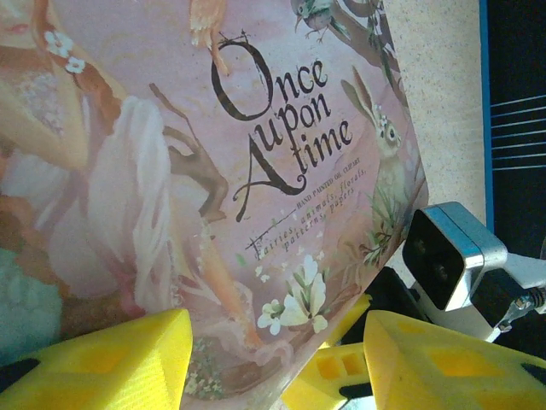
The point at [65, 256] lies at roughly 3 inches from the camera.
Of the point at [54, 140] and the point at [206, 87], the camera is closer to the point at [54, 140].
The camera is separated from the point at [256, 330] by 5 inches.
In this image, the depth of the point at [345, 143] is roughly 6 inches.
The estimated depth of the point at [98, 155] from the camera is 3 inches.
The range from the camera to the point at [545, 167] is 21 inches.
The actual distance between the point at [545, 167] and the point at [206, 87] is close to 25 inches.
